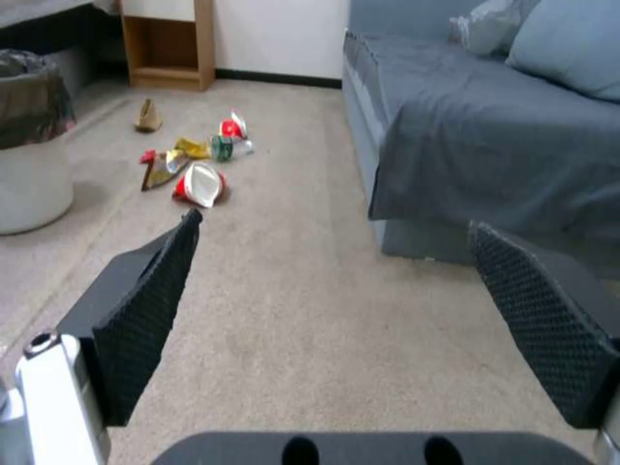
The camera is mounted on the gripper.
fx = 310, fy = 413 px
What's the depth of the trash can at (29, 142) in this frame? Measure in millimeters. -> 667 millimeters
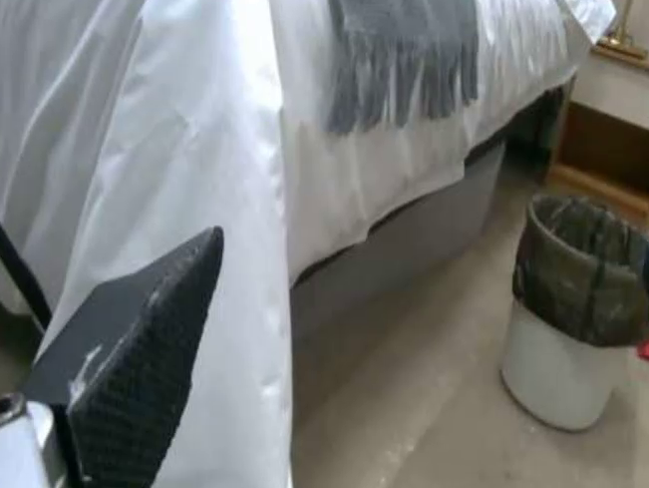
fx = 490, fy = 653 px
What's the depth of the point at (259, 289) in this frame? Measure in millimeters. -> 388 millimeters
